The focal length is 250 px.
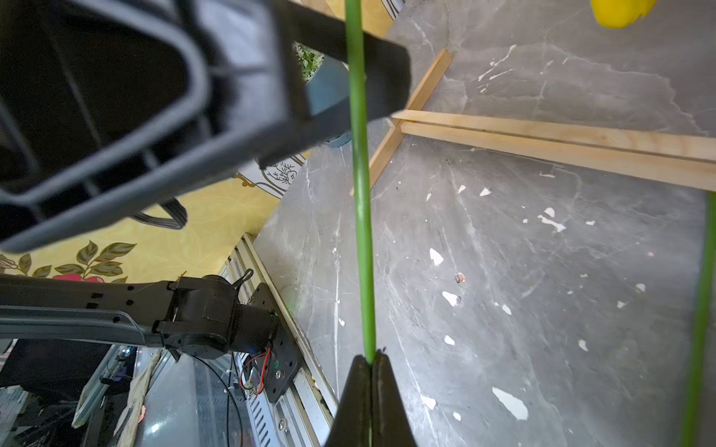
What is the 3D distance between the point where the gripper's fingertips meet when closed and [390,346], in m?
0.200

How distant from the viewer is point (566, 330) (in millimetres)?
197

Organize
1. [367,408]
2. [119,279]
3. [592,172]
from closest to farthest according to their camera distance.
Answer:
[367,408] < [592,172] < [119,279]

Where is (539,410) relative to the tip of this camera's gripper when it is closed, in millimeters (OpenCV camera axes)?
(129, 78, 92)

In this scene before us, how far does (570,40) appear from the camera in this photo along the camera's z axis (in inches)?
11.91

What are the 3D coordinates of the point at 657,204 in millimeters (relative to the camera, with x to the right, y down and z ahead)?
(226, -15, 195)

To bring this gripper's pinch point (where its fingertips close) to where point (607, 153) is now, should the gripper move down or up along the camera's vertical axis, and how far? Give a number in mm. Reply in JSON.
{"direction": "up", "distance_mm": 105}

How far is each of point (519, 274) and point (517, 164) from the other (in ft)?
0.385

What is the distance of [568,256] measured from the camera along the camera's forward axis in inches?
8.49

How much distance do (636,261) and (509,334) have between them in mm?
105

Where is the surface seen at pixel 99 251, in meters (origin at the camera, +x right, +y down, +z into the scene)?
(-0.535, 0.049, 0.504)

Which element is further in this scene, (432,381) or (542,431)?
(432,381)

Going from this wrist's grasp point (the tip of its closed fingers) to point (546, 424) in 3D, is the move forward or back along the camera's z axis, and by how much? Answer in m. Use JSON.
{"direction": "forward", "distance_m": 0.087}

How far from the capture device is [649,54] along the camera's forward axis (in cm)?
24.3

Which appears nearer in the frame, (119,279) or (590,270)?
(590,270)

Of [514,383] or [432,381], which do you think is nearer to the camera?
[514,383]

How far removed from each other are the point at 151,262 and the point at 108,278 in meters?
0.075

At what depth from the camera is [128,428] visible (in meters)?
0.579

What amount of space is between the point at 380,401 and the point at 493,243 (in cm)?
22.8

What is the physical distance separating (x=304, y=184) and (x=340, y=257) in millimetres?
234

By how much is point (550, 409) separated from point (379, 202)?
28.0 centimetres

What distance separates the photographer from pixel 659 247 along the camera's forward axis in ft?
0.605

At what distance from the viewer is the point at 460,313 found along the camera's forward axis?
0.817 ft

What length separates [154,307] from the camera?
0.283 meters

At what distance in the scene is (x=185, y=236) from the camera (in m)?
0.581

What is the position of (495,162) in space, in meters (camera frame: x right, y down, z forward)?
(0.152, -0.068, 0.295)

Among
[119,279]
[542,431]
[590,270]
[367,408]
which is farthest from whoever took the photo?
[119,279]
